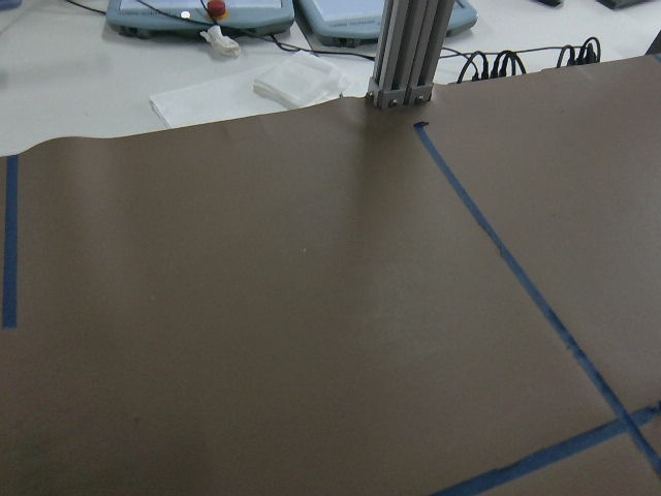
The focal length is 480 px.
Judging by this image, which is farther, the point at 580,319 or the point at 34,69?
the point at 34,69

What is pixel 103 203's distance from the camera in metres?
0.427

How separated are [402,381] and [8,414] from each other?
267 mm

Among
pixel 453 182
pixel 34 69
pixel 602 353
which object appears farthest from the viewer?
pixel 34 69

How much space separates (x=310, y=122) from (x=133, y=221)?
0.210 metres

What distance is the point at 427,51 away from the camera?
1.605 feet

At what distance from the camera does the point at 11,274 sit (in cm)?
37.7

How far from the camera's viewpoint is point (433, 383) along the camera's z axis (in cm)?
35.0

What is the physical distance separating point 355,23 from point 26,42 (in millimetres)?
512

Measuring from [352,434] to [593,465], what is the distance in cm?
16.4

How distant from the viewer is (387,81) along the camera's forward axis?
1.642 ft

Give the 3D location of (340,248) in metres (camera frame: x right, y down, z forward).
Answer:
(0.008, -0.002, 0.417)

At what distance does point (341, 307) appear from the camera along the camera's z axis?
383 millimetres

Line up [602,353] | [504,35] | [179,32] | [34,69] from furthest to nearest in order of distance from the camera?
[504,35], [179,32], [34,69], [602,353]

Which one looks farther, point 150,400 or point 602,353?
point 602,353

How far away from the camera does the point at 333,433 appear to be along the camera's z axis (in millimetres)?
324

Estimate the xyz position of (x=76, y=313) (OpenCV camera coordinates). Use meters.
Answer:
(-0.191, 0.047, 0.361)

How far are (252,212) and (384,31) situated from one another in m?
0.221

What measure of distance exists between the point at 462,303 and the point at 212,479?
0.227m

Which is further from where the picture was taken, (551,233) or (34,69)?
(34,69)

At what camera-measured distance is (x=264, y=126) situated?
50.4 cm

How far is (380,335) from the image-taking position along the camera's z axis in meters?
0.370

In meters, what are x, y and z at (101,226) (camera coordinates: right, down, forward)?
(-0.196, -0.021, 0.411)
